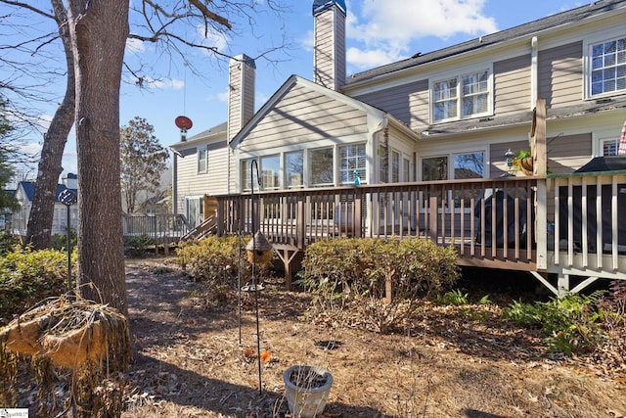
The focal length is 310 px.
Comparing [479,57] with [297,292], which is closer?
[297,292]

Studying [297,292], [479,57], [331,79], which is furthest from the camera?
[331,79]

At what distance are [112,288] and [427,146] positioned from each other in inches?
332

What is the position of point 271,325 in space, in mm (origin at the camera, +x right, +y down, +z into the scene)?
(-580, 1623, 4270)

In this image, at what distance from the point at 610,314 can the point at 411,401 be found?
254cm

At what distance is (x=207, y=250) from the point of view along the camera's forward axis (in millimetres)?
5168

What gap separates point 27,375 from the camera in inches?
120

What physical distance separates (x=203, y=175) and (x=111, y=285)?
1312 centimetres

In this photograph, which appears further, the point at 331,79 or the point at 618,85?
the point at 331,79

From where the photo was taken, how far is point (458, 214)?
8.05m

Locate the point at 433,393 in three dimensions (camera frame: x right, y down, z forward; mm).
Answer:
(1024, 1559, 2596)

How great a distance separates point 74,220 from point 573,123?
30.0 metres

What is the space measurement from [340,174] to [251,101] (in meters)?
6.75

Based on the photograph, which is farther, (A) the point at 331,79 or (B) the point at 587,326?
(A) the point at 331,79

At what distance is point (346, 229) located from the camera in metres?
5.64

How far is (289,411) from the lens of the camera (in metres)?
2.30

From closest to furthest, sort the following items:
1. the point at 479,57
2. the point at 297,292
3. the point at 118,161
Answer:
the point at 118,161 → the point at 297,292 → the point at 479,57

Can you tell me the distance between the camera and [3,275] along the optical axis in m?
3.15

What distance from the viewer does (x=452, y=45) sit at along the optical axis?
33.9 ft

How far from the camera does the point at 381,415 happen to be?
7.55 feet

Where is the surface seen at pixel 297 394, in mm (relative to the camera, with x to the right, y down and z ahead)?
(-110, 1345, 2215)

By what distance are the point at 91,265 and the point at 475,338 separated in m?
4.42

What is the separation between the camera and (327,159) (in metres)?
8.24
